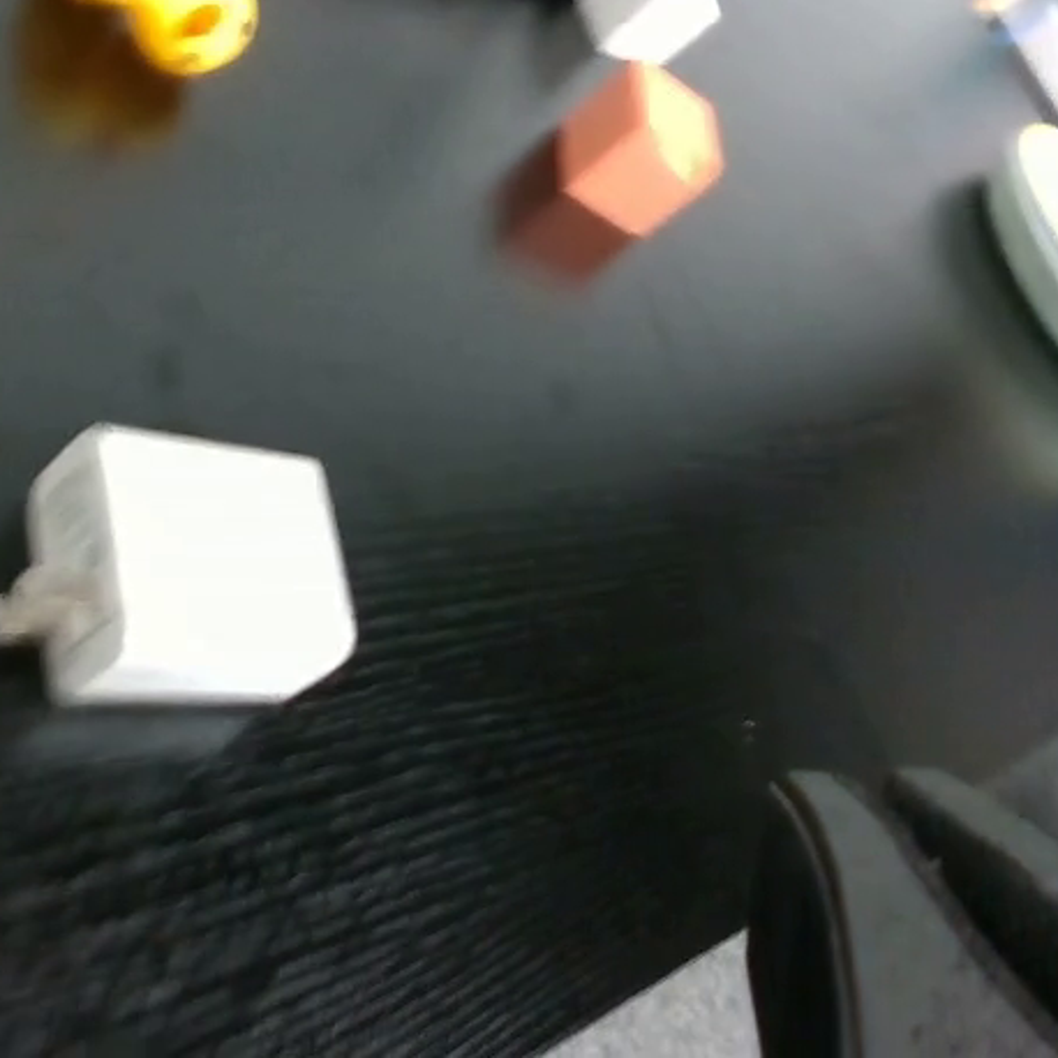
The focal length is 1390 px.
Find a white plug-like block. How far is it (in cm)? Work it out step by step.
Position in the image: (183, 583)
Edges: (33, 564), (343, 564)
Apparent span = 343 - 33 = 310 px
Real span ≈ 6.0 cm
Depth = focal length * real span / apparent span = 1390 * 6.0 / 310 = 26.9 cm
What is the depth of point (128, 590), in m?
0.243
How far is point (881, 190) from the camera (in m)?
0.665
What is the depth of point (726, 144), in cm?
57.8
